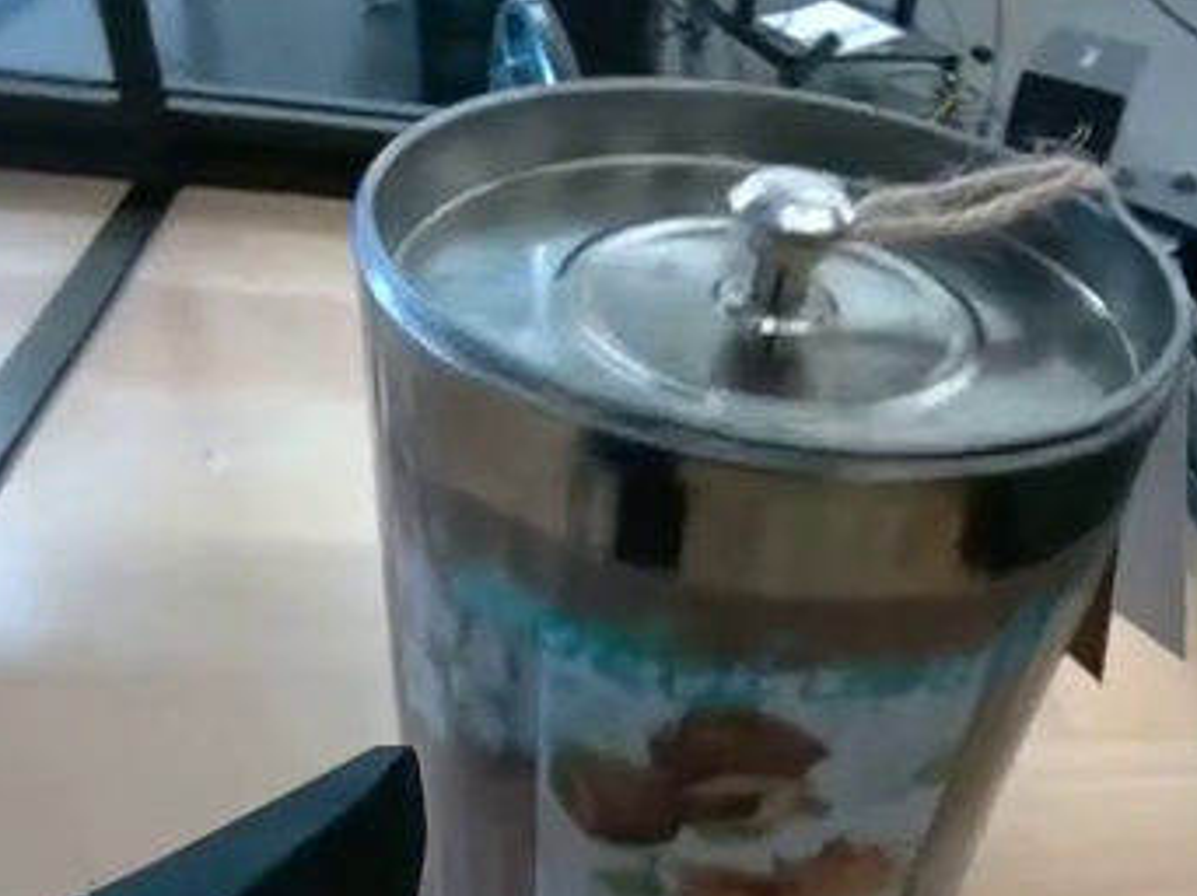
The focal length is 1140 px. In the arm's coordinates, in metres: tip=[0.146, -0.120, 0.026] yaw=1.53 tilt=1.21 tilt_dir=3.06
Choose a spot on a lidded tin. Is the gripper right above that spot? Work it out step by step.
Lidded tin: at (771, 565)
Spot straight below the gripper: (869, 807)
Offset right in the image ≈ -0.013 m
Offset up in the image ≈ -0.003 m
Image right, in the arm's axes = (cos(yaw), sin(yaw)) = (cos(1.53), sin(1.53)) = (0.041, 0.999)
Image up, in the arm's axes = (-sin(yaw), cos(yaw)) = (-0.999, 0.041)
Move = offset right * image right + offset up * image up = -0.013 * (0.041, 0.999) + (-0.003) * (-0.999, 0.041) = (0.002, -0.013) m
Goal = tip + move = (0.146, -0.120) + (0.002, -0.013) = (0.148, -0.133) m
Length of the move = sqrt(0.002^2 + (-0.013)^2) = 0.013 m
Lined up (within 0.02 m)? 0.013 < 0.02, so yes
